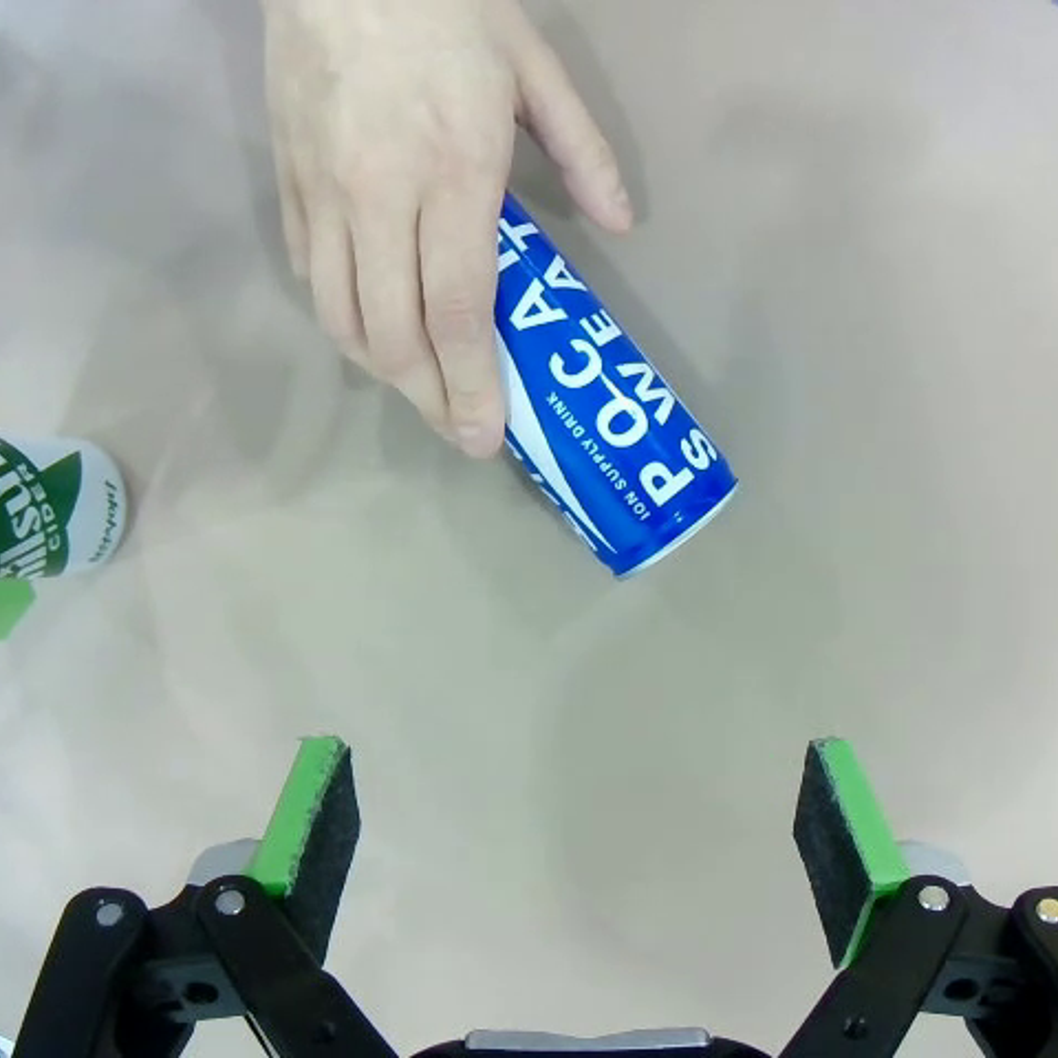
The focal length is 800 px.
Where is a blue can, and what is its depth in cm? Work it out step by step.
Position in the image: (600, 430)
Edges: (497, 301), (686, 539)
Apparent size = √((686 − 497)² + (539 − 301)²) = 304 px
Real size ≈ 8.9 cm
Depth = focal length × real size ÷ apparent size = 800 × 8.9 ÷ 304 = 23.4 cm
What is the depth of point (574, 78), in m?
0.267
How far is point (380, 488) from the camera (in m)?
0.277
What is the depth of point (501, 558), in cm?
28.0
